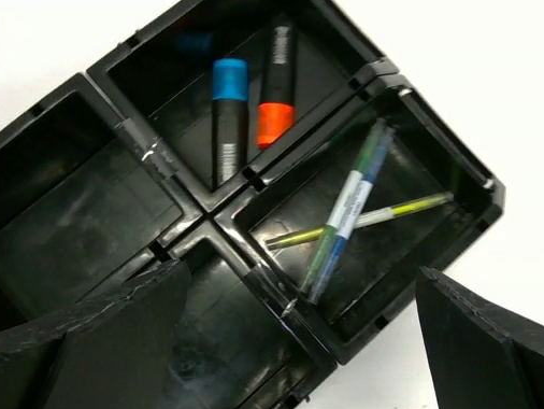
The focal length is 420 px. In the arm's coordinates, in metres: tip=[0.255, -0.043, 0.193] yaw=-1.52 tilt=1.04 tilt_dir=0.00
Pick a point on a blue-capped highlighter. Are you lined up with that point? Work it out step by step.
Blue-capped highlighter: at (231, 72)
Going straight down, the gripper lands at: (289, 282)
Error right in the picture ≈ -0.047 m
Error up in the picture ≈ 0.161 m
Picture right, in the arm's axes = (cos(yaw), sin(yaw)) = (cos(-1.52), sin(-1.52)) = (0.051, -0.999)
Picture up, in the arm's axes = (-sin(yaw), cos(yaw)) = (0.999, 0.051)
Move = error right * picture right + error up * picture up = -0.047 * (0.051, -0.999) + 0.161 * (0.999, 0.051) = (0.158, 0.055) m
Target = tip + move = (0.255, -0.043) + (0.158, 0.055) = (0.413, 0.012) m
Distance to move = sqrt(0.158^2 + 0.055^2) = 0.167 m
Lined up (within 0.02 m)? 0.167 >= 0.02, so no
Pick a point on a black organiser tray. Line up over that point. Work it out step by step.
Black organiser tray: at (92, 195)
Going straight down, the gripper lands at: (289, 282)
Error right in the picture ≈ -0.151 m
Error up in the picture ≈ 0.066 m
Picture right, in the arm's axes = (cos(yaw), sin(yaw)) = (cos(-1.52), sin(-1.52)) = (0.051, -0.999)
Picture up, in the arm's axes = (-sin(yaw), cos(yaw)) = (0.999, 0.051)
Move = error right * picture right + error up * picture up = -0.151 * (0.051, -0.999) + 0.066 * (0.999, 0.051) = (0.058, 0.154) m
Target = tip + move = (0.255, -0.043) + (0.058, 0.154) = (0.313, 0.111) m
Distance to move = sqrt(0.058^2 + 0.154^2) = 0.165 m
Lined up before the move (within 0.02 m)? 0.165 >= 0.02, so no
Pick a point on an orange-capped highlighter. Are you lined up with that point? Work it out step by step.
Orange-capped highlighter: at (276, 104)
Going straight down, the gripper lands at: (289, 282)
Error right in the picture ≈ -0.011 m
Error up in the picture ≈ 0.135 m
Picture right, in the arm's axes = (cos(yaw), sin(yaw)) = (cos(-1.52), sin(-1.52)) = (0.051, -0.999)
Picture up, in the arm's axes = (-sin(yaw), cos(yaw)) = (0.999, 0.051)
Move = error right * picture right + error up * picture up = -0.011 * (0.051, -0.999) + 0.135 * (0.999, 0.051) = (0.134, 0.018) m
Target = tip + move = (0.255, -0.043) + (0.134, 0.018) = (0.389, -0.025) m
Distance to move = sqrt(0.134^2 + 0.018^2) = 0.135 m
Lined up (within 0.02 m)? 0.135 >= 0.02, so no
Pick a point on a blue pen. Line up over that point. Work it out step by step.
Blue pen: at (355, 203)
Going straight down, the gripper lands at: (289, 282)
Error right in the picture ≈ 0.049 m
Error up in the picture ≈ 0.061 m
Picture right, in the arm's axes = (cos(yaw), sin(yaw)) = (cos(-1.52), sin(-1.52)) = (0.051, -0.999)
Picture up, in the arm's axes = (-sin(yaw), cos(yaw)) = (0.999, 0.051)
Move = error right * picture right + error up * picture up = 0.049 * (0.051, -0.999) + 0.061 * (0.999, 0.051) = (0.063, -0.046) m
Target = tip + move = (0.255, -0.043) + (0.063, -0.046) = (0.318, -0.089) m
Distance to move = sqrt(0.063^2 + (-0.046)^2) = 0.078 m
Lined up before the move (within 0.02 m)? 0.078 >= 0.02, so no
